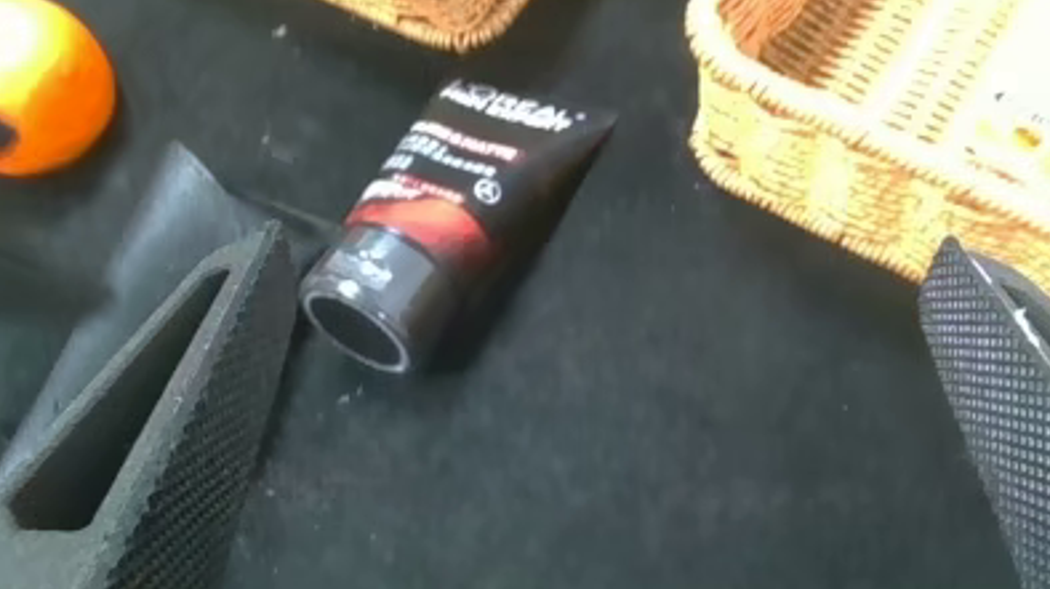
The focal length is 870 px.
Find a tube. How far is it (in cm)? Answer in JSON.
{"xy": [457, 206], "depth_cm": 29.5}
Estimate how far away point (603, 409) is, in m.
0.294
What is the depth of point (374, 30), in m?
0.379
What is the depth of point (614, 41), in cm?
35.3
